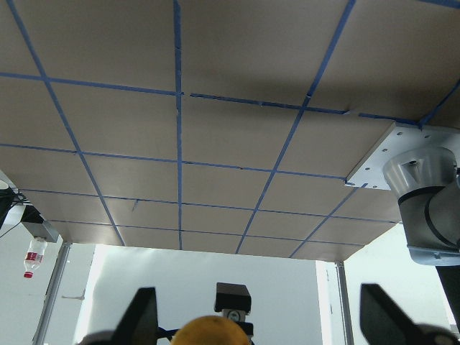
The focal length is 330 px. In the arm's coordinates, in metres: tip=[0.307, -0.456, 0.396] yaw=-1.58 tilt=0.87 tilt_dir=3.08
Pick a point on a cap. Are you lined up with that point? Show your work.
Cap: pixel (212, 330)
Where the gripper would land if lowered straight down: above the picture
Error right in the picture: about -0.027 m
Error up in the picture: about -0.088 m
Picture right, in the arm's axes = (cos(yaw), sin(yaw)) = (cos(-1.58), sin(-1.58)) = (-0.009, -1.000)
Picture up, in the arm's axes = (-sin(yaw), cos(yaw)) = (1.000, -0.009)
Move = error right * picture right + error up * picture up = -0.027 * (-0.009, -1.000) + (-0.088) * (1.000, -0.009) = (-0.088, 0.028) m
Goal = tip + move = (0.307, -0.456) + (-0.088, 0.028) = (0.219, -0.428) m
Distance to move = sqrt((-0.088)^2 + 0.028^2) = 0.092 m
Lined up (within 0.02 m)? 0.092 >= 0.02, so no
